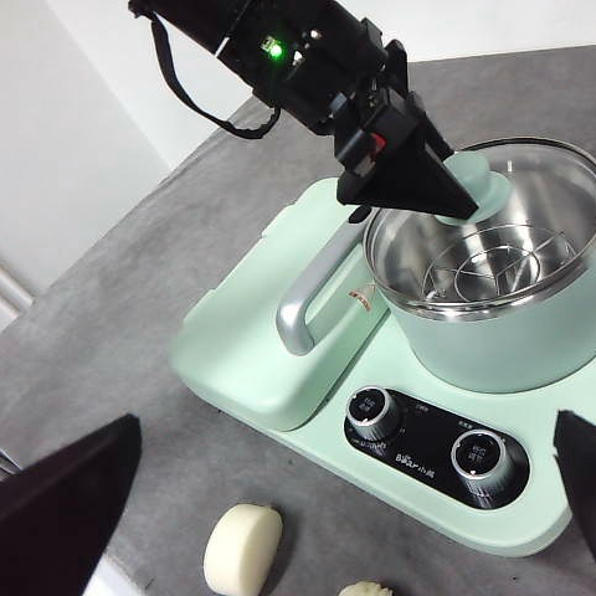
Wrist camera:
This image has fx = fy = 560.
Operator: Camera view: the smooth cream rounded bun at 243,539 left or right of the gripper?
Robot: Left.
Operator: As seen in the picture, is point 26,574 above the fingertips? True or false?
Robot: False.
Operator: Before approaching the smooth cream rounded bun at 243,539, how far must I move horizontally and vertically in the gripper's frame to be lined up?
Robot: 2.8 in to the left; 9.1 in down.
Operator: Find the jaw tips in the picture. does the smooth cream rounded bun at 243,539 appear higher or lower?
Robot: Lower.
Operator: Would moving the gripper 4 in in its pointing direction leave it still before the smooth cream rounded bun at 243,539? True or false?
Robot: True.
